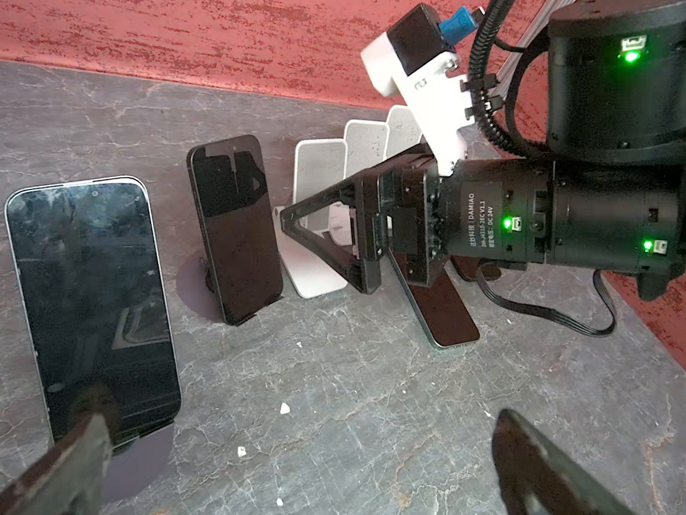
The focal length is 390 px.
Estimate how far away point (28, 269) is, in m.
0.20
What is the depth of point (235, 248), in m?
0.33
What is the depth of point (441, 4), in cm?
67.9
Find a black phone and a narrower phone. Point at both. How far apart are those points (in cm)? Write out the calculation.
Black phone: pixel (222, 164), depth ≈ 31.5 cm
Narrower phone: pixel (443, 317), depth ≈ 45.3 cm
Difference across the image ≈ 27.6 cm
Depth difference = 45.3 - 31.5 = 13.8 cm
Distance = sqrt(difference across the image^2 + depth difference^2) = sqrt(27.6^2 + 13.8^2) = 30.9 cm
